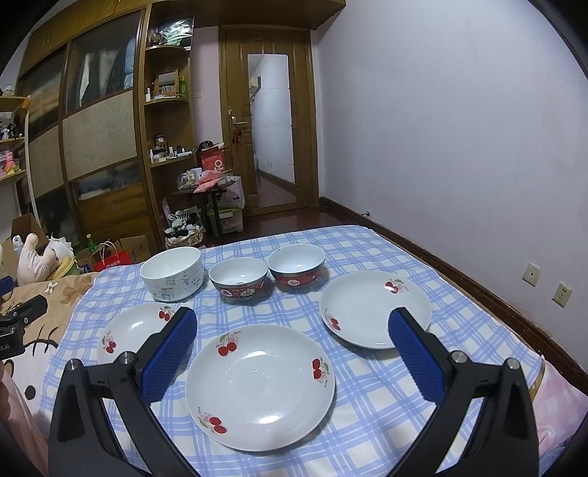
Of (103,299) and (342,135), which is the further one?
(342,135)

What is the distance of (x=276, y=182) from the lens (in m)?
2.265

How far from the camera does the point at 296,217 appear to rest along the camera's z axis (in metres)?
2.207

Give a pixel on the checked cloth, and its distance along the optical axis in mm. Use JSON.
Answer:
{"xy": [368, 422], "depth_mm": 190}

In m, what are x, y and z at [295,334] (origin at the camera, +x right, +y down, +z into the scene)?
(0.003, 0.128, 0.301)

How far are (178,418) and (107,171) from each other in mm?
1724

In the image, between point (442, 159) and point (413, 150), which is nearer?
point (442, 159)

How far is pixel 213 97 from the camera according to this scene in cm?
164.8

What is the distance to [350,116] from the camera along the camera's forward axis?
1641 millimetres

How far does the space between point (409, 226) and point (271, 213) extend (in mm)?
1402

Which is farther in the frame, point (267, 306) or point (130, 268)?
point (130, 268)

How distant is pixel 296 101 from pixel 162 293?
2175 millimetres

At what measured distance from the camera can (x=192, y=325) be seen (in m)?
0.097

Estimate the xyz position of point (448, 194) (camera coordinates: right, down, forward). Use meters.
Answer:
(0.857, -0.272, 1.018)

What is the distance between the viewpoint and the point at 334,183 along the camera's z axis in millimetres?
2165

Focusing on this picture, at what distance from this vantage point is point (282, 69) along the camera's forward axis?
1747mm

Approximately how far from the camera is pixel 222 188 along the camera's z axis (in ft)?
4.376

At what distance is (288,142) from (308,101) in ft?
1.608
